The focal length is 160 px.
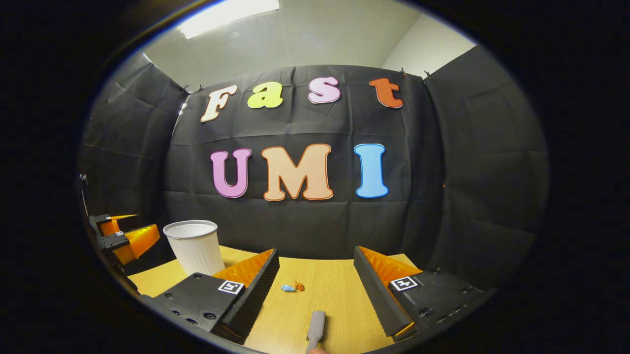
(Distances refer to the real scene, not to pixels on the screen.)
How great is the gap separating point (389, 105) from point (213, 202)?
112.4 centimetres

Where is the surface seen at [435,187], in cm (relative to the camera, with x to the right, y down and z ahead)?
(66.2, 4.2, 68.5)

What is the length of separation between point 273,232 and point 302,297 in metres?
0.40

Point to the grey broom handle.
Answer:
(317, 327)

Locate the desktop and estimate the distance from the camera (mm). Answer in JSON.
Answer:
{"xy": [339, 294], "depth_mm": 419}

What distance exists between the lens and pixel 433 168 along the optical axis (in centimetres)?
68.4

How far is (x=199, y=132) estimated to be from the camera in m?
0.73

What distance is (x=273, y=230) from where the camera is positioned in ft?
2.37

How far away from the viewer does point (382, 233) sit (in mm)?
699

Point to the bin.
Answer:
(195,248)

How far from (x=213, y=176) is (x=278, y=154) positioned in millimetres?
402

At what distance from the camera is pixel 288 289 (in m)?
0.43

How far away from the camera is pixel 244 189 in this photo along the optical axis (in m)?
0.72

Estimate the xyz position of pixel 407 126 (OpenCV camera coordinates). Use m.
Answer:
(0.486, -0.326, 0.685)

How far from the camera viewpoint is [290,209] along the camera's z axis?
71.6 cm

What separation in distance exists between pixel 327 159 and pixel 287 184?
0.740ft

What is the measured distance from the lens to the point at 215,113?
0.73m
